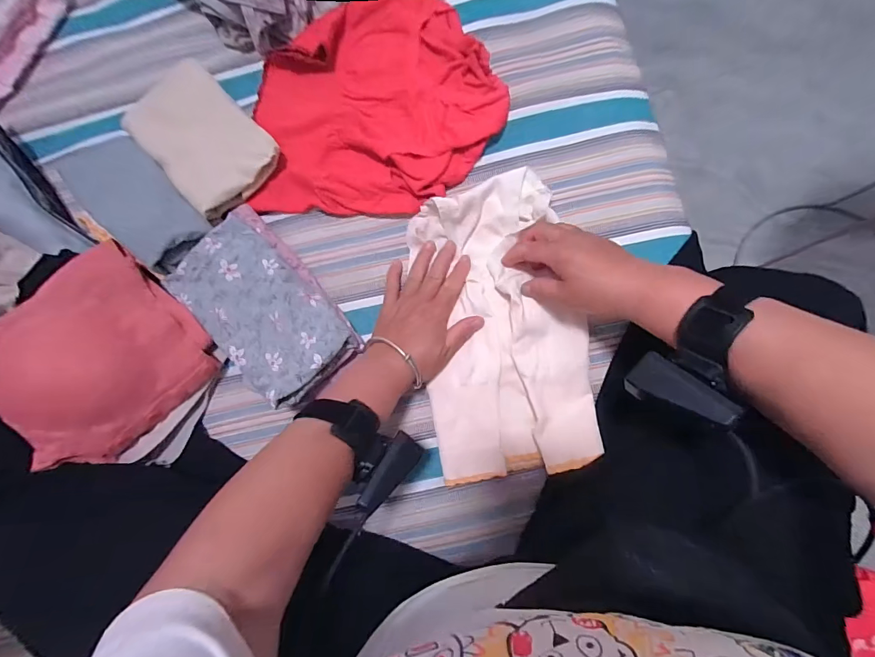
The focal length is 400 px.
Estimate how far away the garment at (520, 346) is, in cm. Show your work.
Opposite edges: (510, 170), (553, 474)
Physical size ≈ 32.2 cm
Size in the image = sqrt((553 - 510)^2 + (474 - 170)^2) = 307 px
Depth = focal length * physical size / size in the image = 400 * 32.2 / 307 = 42.0 cm
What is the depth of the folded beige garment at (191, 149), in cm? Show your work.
Opposite edges: (153, 86), (255, 191)
Physical size ≈ 17.0 cm
Size in the image = sqrt((255 - 153)^2 + (191 - 86)^2) = 146 px
Depth = focal length * physical size / size in the image = 400 * 17.0 / 146 = 46.6 cm
